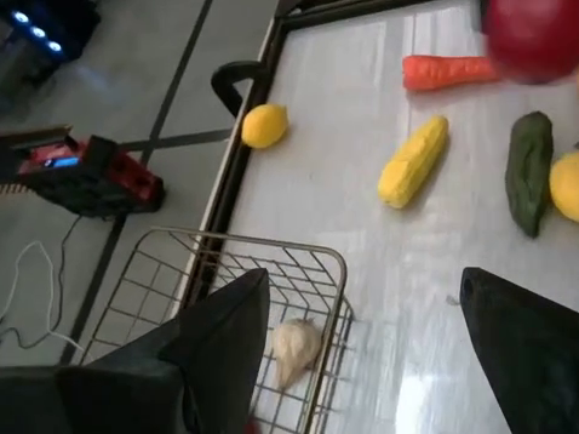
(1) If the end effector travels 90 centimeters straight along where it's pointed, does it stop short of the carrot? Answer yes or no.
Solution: no
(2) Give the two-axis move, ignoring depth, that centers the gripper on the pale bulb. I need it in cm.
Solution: 4.0 centimeters left / 18.4 centimeters down
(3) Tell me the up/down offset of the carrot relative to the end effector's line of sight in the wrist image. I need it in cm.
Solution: 6.1 centimeters up
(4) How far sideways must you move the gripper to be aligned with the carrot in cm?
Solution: 13.5 centimeters right
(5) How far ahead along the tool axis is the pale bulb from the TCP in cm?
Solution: roughly 21.3 centimeters
